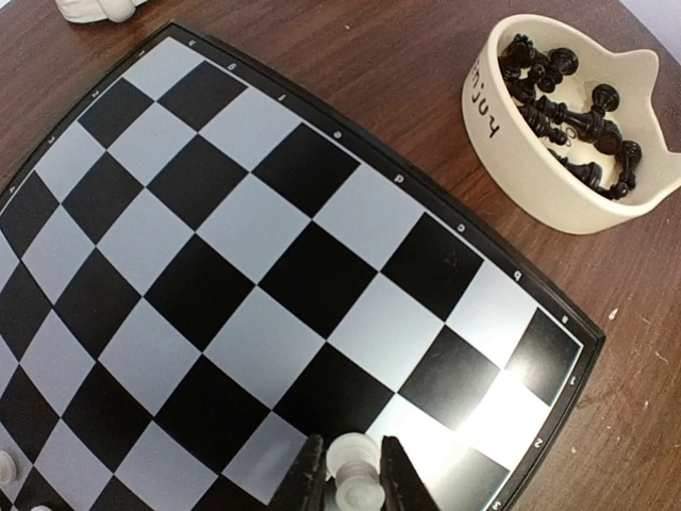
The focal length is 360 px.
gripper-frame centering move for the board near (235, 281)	43 millimeters left; 30 millimeters up.
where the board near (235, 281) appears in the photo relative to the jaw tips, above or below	Above.
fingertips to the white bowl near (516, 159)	135 millimeters.
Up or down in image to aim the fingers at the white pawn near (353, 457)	Down.
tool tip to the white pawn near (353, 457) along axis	6 millimeters.
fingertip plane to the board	47 millimeters.
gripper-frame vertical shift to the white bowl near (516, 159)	71 millimeters up.
